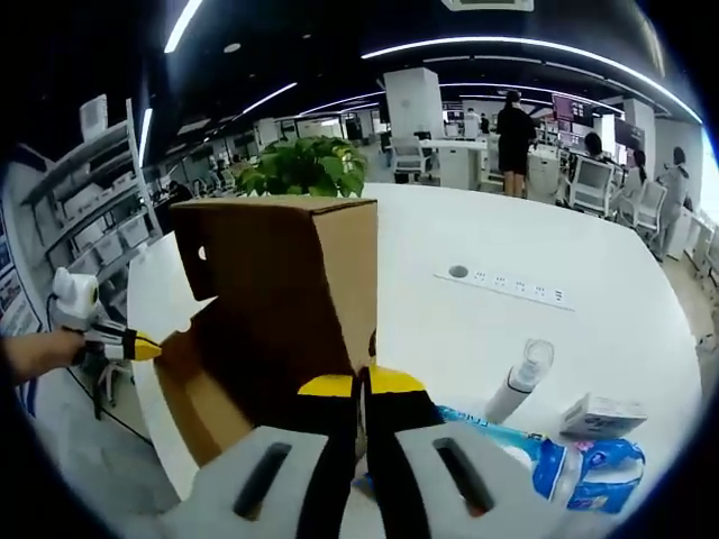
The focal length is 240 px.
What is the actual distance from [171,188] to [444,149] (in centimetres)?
523.8

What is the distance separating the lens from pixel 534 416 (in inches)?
7.03

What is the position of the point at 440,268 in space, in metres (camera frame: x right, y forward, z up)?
(0.161, 0.457, -0.007)

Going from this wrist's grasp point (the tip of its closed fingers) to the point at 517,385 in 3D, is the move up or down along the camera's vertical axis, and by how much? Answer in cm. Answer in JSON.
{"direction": "down", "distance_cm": 4.8}

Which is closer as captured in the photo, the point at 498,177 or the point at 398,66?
the point at 498,177

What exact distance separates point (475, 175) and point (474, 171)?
0.069 m

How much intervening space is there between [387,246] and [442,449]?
525 mm

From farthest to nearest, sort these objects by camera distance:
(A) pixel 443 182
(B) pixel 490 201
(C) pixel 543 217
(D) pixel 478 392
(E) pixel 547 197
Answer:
(A) pixel 443 182 > (E) pixel 547 197 > (B) pixel 490 201 > (C) pixel 543 217 > (D) pixel 478 392

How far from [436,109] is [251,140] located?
483.5 centimetres

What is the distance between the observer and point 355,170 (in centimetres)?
62.9

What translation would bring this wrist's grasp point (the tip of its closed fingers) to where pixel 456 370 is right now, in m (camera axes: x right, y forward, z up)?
(0.113, 0.139, -0.080)

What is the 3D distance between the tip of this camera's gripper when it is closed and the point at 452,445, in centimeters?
8.0

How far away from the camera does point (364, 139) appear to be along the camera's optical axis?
18.003 ft

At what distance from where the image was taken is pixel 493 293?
37.0 cm

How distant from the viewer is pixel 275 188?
0.575m

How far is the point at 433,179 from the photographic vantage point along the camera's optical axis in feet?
10.032

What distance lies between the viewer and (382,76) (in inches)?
173.38

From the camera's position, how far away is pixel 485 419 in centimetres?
19.9

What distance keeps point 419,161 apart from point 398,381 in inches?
129.69

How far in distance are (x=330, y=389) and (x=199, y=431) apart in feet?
0.932

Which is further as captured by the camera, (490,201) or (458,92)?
(458,92)

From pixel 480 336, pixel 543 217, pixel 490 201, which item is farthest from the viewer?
pixel 490 201

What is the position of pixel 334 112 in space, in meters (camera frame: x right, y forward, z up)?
(-0.690, 5.264, 4.010)

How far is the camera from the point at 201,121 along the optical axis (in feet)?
13.602

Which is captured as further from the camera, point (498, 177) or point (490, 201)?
point (498, 177)

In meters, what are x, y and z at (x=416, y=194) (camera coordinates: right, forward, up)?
(0.218, 0.880, 0.276)

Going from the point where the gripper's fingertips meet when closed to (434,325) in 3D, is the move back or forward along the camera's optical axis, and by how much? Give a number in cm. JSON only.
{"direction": "forward", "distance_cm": 21.3}
